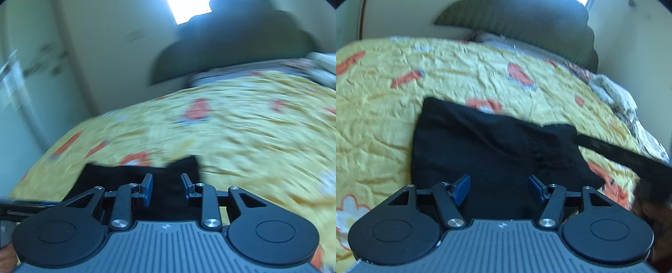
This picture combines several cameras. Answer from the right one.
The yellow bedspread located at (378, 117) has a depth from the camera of 20 cm.
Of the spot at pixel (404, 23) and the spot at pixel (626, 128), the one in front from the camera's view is the spot at pixel (626, 128).
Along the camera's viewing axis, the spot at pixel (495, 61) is 53 cm out.
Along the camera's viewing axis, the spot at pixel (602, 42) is 151 cm out.
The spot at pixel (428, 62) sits 37 cm from the camera.
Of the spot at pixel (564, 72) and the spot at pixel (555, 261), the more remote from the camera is the spot at pixel (564, 72).
